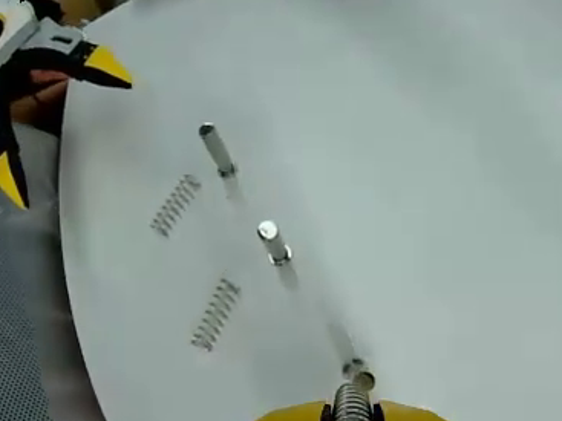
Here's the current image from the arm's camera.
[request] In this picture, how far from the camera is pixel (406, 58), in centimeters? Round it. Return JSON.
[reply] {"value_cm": 30}
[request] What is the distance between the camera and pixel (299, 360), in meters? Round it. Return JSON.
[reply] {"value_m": 0.20}
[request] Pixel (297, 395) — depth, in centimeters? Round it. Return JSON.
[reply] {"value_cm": 19}
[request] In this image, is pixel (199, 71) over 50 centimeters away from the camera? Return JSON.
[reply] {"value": false}
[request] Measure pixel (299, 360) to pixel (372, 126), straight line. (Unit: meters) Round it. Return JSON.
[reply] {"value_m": 0.20}
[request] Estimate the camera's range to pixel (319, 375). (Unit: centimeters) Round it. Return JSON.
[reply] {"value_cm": 20}
